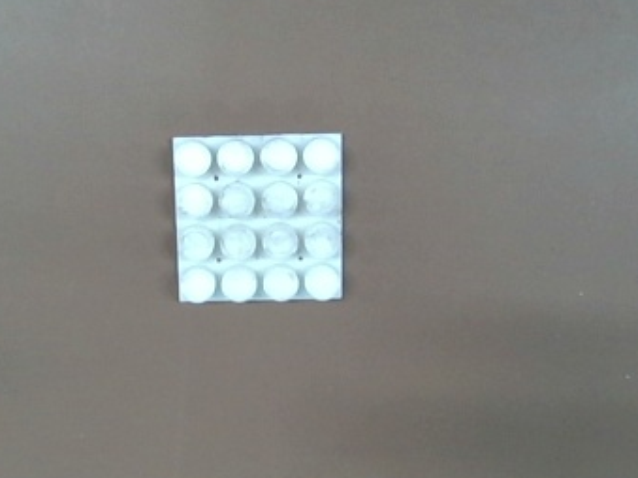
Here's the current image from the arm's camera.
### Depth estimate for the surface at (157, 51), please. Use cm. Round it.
54 centimeters

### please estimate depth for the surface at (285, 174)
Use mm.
548 millimeters

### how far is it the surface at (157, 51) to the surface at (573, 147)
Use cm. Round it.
32 centimeters

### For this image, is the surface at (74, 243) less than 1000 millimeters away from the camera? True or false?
true

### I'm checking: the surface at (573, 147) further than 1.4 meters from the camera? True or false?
false

